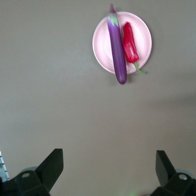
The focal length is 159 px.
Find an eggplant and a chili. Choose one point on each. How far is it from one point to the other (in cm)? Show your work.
Eggplant: pixel (117, 49), depth ≈ 49.7 cm
Chili: pixel (130, 42), depth ≈ 50.2 cm
Offset in the image plane ≈ 4.7 cm
Depth offset = 50.2 − 49.7 = 0.5 cm
Straight-line distance = √(offset in the image plane² + depth offset²) = √(4.7² + 0.5²) = 4.7 cm
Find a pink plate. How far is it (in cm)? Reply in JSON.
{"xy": [143, 35], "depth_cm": 52.7}
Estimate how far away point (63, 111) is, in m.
0.635
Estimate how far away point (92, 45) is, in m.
0.538
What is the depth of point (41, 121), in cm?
65.9
